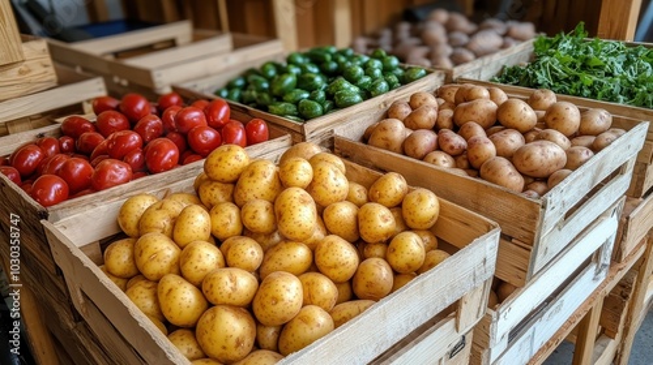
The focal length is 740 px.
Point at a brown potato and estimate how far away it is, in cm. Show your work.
Location: (502, 174)
Opposite edges: (483, 163), (523, 185)
Span in pixels = √((523 - 483)² + (185 - 163)²) = 46 px
Real span ≈ 6.9 cm
Depth = focal length · real span / span in pixels = 740 · 6.9 / 46 = 111.0 cm
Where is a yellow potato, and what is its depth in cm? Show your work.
Location: (277, 299)
Opposite edges: (263, 323), (293, 275)
Span in pixels = √((293 - 263)² + (323 - 275)²) = 57 px
Real span ≈ 7.2 cm
Depth = focal length · real span / span in pixels = 740 · 7.2 / 57 = 93.5 cm
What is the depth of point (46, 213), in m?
1.09
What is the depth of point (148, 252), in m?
1.00
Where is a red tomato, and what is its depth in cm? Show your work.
Location: (110, 174)
Opposite edges: (90, 181), (131, 168)
Span in pixels = √((131 - 90)² + (181 - 168)²) = 43 px
Real span ≈ 6.9 cm
Depth = focal length · real span / span in pixels = 740 · 6.9 / 43 = 118.7 cm
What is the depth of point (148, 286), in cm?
100.2
